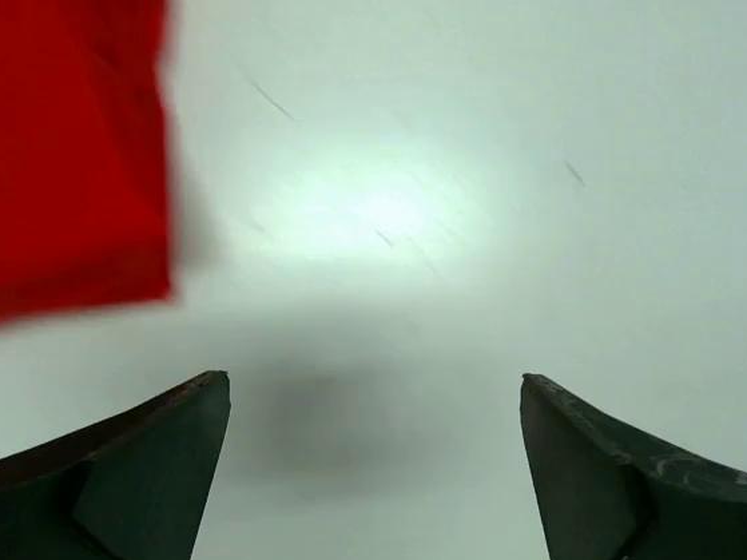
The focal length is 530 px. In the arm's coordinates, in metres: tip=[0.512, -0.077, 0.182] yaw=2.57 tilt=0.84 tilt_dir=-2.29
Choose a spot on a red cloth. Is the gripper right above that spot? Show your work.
Red cloth: pixel (70, 170)
Going straight down, the gripper lands at: (339, 337)
Offset right in the image ≈ -0.133 m
Offset up in the image ≈ 0.087 m
Image right, in the arm's axes = (cos(yaw), sin(yaw)) = (cos(2.57), sin(2.57)) = (-0.841, 0.541)
Image up, in the arm's axes = (-sin(yaw), cos(yaw)) = (-0.541, -0.841)
Move = offset right · image right + offset up · image up = -0.133 · (-0.841, 0.541) + 0.087 · (-0.541, -0.841) = (0.065, -0.145) m
New position = tip + move = (0.512, -0.077) + (0.065, -0.145) = (0.577, -0.222) m
Length of the move = √(0.065² + (-0.145)²) = 0.159 m
Lined up (within 0.02 m)? 0.159 ≥ 0.02, so no
